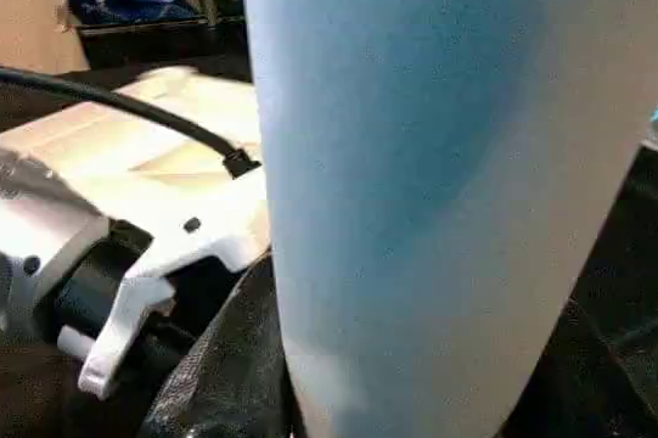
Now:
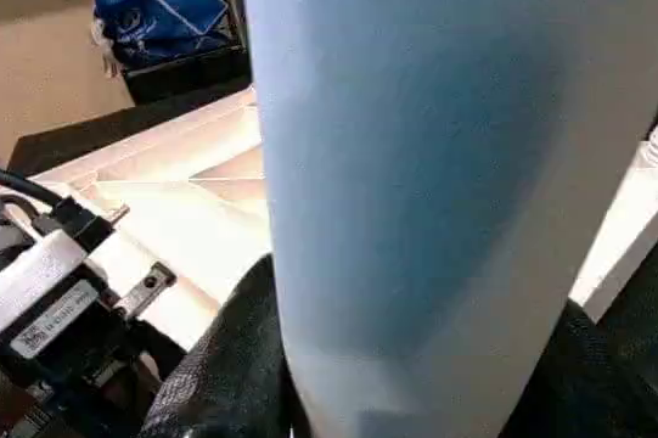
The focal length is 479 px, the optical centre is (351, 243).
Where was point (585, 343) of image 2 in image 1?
on the gripper
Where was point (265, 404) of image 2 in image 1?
on the gripper
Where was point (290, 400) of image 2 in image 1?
on the gripper
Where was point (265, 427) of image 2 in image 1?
on the gripper
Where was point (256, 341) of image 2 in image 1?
on the gripper
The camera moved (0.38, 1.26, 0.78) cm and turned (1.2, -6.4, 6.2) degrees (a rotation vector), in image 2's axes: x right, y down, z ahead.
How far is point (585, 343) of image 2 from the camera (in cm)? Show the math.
Same point in image 1: it moves with the camera, so can't triangulate
Estimated depth ≈ 7.2 cm
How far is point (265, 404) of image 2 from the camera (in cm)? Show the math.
Same point in image 1: it moves with the camera, so can't triangulate
Estimated depth ≈ 6.6 cm
